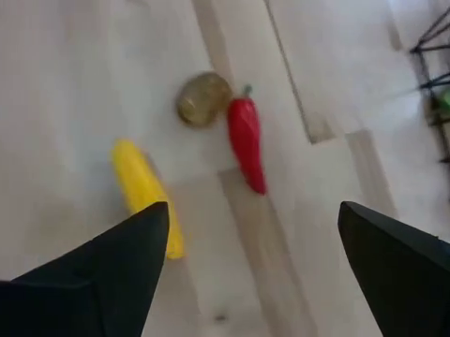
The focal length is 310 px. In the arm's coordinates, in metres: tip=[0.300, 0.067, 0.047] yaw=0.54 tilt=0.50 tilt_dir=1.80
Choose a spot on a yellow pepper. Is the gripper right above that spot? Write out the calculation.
Yellow pepper: at (145, 196)
Going straight down, the gripper lands at: (234, 212)
Offset right in the image ≈ -0.045 m
Offset up in the image ≈ 0.008 m
Image right, in the arm's axes = (cos(yaw), sin(yaw)) = (cos(0.54), sin(0.54)) = (0.858, 0.514)
Image up, in the arm's axes = (-sin(yaw), cos(yaw)) = (-0.514, 0.858)
Move = offset right × image right + offset up × image up = -0.045 × (0.858, 0.514) + 0.008 × (-0.514, 0.858) = (-0.043, -0.016) m
Goal = tip + move = (0.300, 0.067) + (-0.043, -0.016) = (0.257, 0.051) m
Distance to move = √((-0.043)² + (-0.016)²) = 0.046 m
Lined up (within 0.02 m)? 0.046 ≥ 0.02, so no
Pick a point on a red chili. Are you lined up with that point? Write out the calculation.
Red chili: at (247, 140)
Going straight down, the gripper lands at: (234, 212)
Offset right in the image ≈ 0.005 m
Offset up in the image ≈ 0.037 m
Image right, in the arm's axes = (cos(yaw), sin(yaw)) = (cos(0.54), sin(0.54)) = (0.858, 0.514)
Image up, in the arm's axes = (-sin(yaw), cos(yaw)) = (-0.514, 0.858)
Move = offset right × image right + offset up × image up = 0.005 × (0.858, 0.514) + 0.037 × (-0.514, 0.858) = (-0.015, 0.034) m
Goal = tip + move = (0.300, 0.067) + (-0.015, 0.034) = (0.285, 0.101) m
Distance to move = √((-0.015)² + 0.034²) = 0.037 m
Lined up (within 0.02 m)? 0.037 ≥ 0.02, so no
